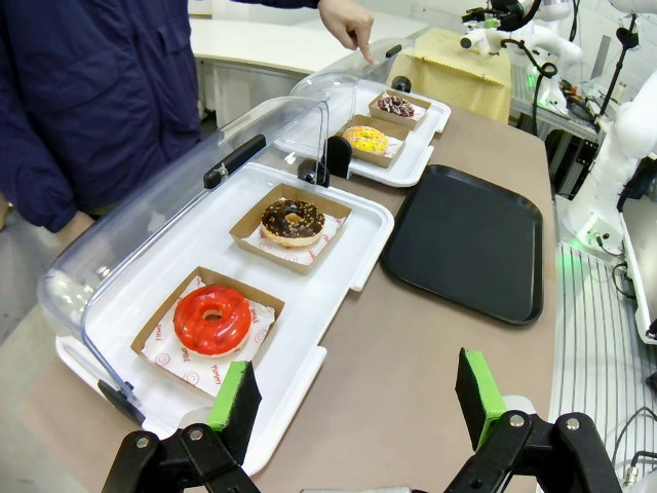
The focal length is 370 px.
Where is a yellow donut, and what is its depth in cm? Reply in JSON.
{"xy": [365, 139], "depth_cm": 73.9}
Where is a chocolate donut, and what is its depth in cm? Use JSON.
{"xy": [293, 223], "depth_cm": 53.3}
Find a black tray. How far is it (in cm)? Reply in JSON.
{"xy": [466, 240], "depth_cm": 59.9}
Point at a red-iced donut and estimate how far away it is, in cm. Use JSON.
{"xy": [213, 315], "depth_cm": 41.4}
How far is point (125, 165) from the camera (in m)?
0.542
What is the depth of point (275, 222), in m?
0.530
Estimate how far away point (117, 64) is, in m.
0.441
